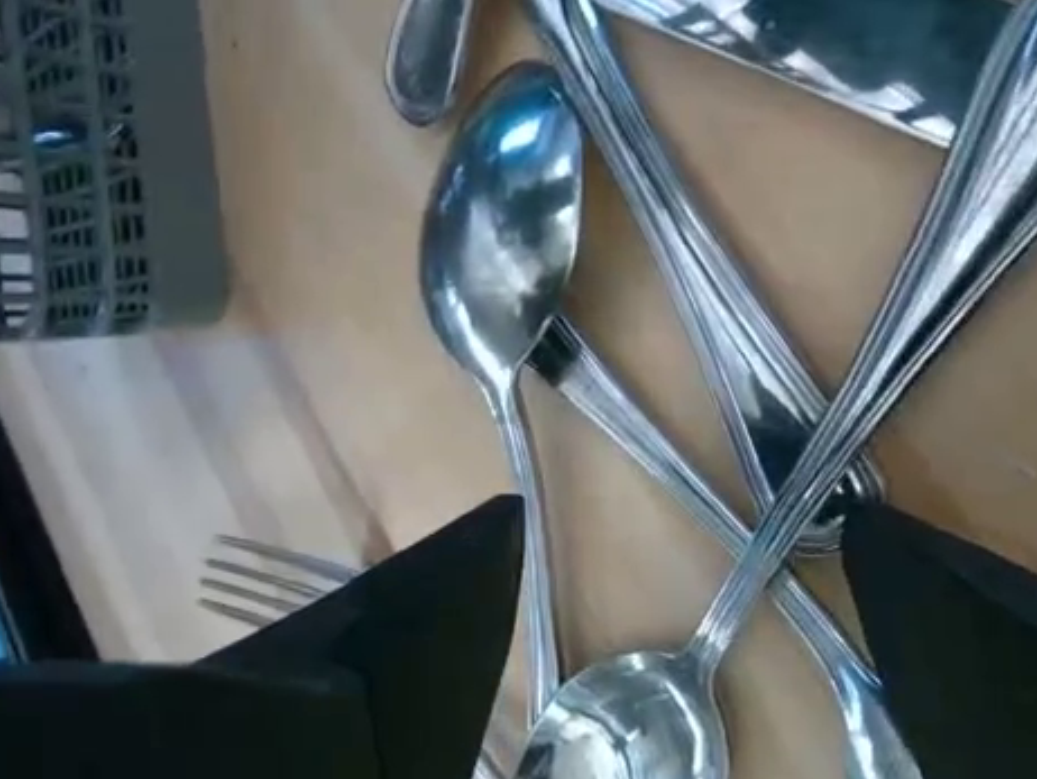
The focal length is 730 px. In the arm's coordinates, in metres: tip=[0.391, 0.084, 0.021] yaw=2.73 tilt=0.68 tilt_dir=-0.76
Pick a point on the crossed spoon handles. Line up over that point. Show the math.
Crossed spoon handles: at (800, 499)
Going straight down, the gripper lands at: (760, 498)
Gap right in the picture ≈ 0.007 m
Gap up in the picture ≈ 0.001 m
Picture right, in the arm's axes = (cos(yaw), sin(yaw)) = (cos(2.73), sin(2.73)) = (-0.916, 0.400)
Picture up, in the arm's axes = (-sin(yaw), cos(yaw)) = (-0.400, -0.916)
Move = gap right × picture right + gap up × picture up = 0.007 × (-0.916, 0.400) + 0.001 × (-0.400, -0.916) = (-0.007, 0.002) m
Goal = tip + move = (0.391, 0.084) + (-0.007, 0.002) = (0.384, 0.086) m
Length of the move = √((-0.007)² + 0.002²) = 0.007 m
Lined up to begin with (within 0.02 m)? 0.007 < 0.02, so yes
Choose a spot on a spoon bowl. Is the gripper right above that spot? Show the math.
Spoon bowl: at (618, 723)
Going straight down, the gripper lands at: (760, 498)
Gap right in the picture ≈ -0.022 m
Gap up in the picture ≈ -0.043 m
Picture right, in the arm's axes = (cos(yaw), sin(yaw)) = (cos(2.73), sin(2.73)) = (-0.916, 0.400)
Picture up, in the arm's axes = (-sin(yaw), cos(yaw)) = (-0.400, -0.916)
Move = gap right × picture right + gap up × picture up = -0.022 × (-0.916, 0.400) + (-0.043) × (-0.400, -0.916) = (0.037, 0.031) m
Goal = tip + move = (0.391, 0.084) + (0.037, 0.031) = (0.428, 0.115) m
Length of the move = √(0.037² + 0.031²) = 0.048 m
Lined up (within 0.02 m)? 0.048 ≥ 0.02, so no
